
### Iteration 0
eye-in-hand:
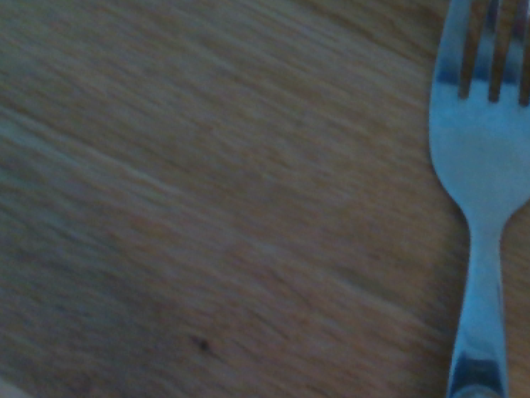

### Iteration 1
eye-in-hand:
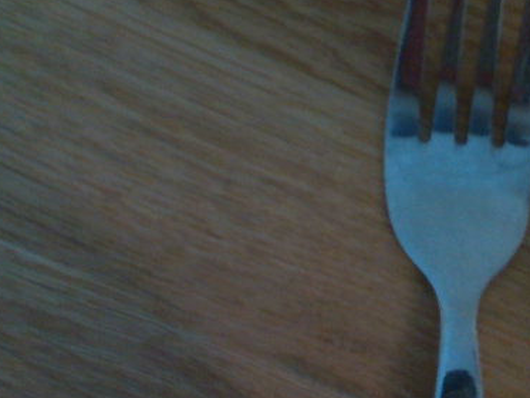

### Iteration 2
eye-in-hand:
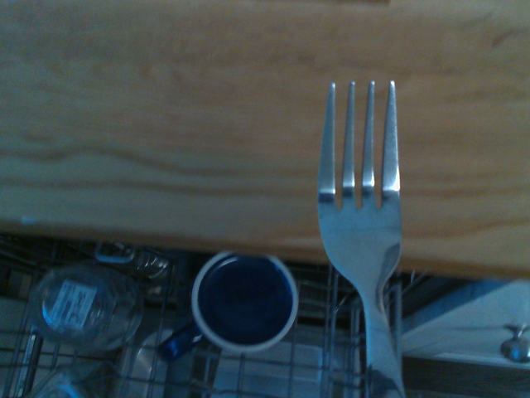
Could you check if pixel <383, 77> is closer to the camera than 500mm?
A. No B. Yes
B. Yes
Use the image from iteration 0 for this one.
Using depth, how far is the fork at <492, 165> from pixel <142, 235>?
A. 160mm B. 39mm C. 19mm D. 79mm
D. 79mm
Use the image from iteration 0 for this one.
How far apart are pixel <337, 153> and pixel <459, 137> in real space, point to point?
28mm
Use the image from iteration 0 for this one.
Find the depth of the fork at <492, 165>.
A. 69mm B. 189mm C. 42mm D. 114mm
B. 189mm
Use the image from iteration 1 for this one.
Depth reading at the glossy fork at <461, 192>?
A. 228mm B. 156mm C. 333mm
B. 156mm
